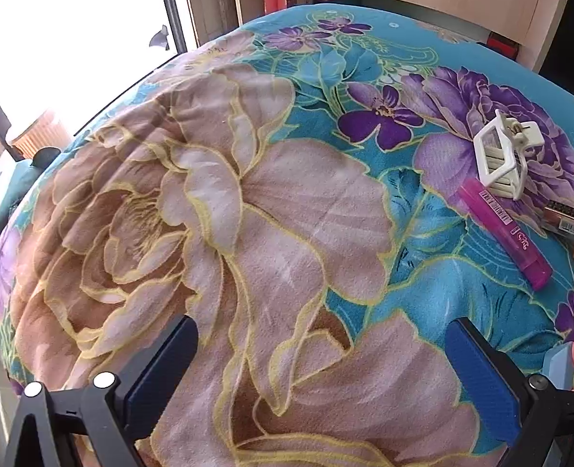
So how far away from us is pixel (398, 114) in this picture? Tell me briefly. Depth: 19.9 cm.
Depth of pixel (511, 154) from the viewer? Answer in a sentence. Its depth is about 13.8 cm.
Given pixel (230, 148) and pixel (417, 371), return the one farther from the camera. Answer in a sentence. It's pixel (230, 148).
How far is pixel (468, 418) from where the picture was taken? Tell me briefly. Somewhere near 9.7 cm.
